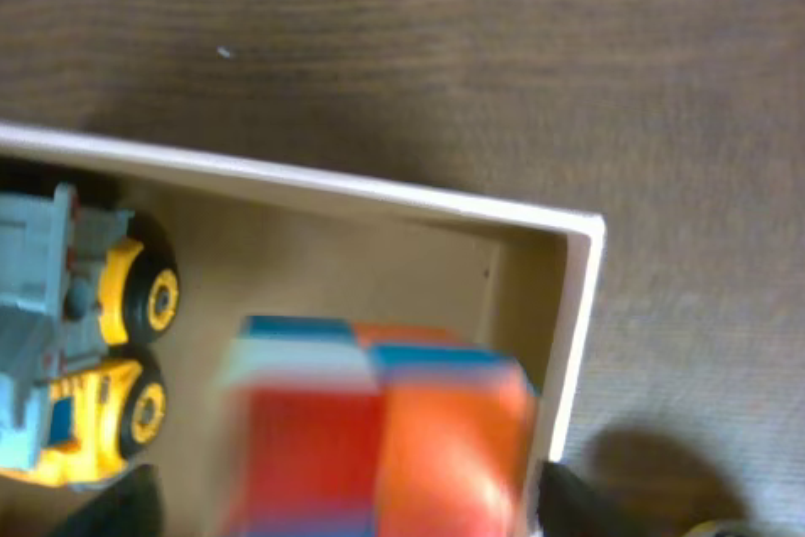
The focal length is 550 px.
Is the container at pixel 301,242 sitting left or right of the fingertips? left
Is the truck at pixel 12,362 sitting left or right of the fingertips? left
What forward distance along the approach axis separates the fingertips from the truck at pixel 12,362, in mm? 58 mm
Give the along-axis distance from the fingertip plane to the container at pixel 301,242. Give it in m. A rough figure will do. 0.13 m
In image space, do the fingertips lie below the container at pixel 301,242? yes
